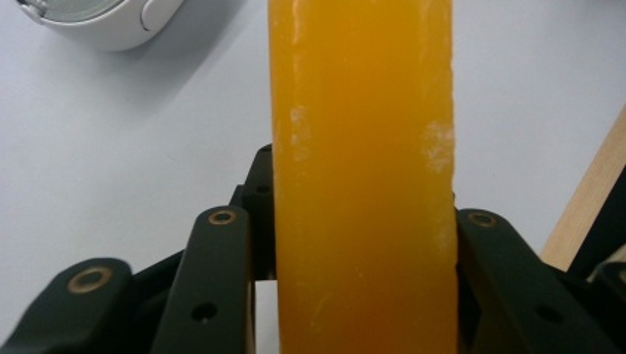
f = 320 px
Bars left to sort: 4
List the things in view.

There is a translucent orange bar, black gripper parts with brass-colored inserts, a rounded white object, and a light wooden edge next to something black, all over a white surface.

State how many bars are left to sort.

There are 4 bars left to sort.

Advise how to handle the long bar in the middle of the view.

Grip it evenly on both sides with gentle, steady pressure so it doesn't slip or get more scuffed.

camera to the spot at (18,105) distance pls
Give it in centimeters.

About 19.5 cm.

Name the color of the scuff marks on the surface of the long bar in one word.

White

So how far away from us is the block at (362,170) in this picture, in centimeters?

About 6.7 cm.

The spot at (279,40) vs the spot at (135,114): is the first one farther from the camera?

No.

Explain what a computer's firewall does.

A firewall monitors network traffic and blocks connections that break its security rules.

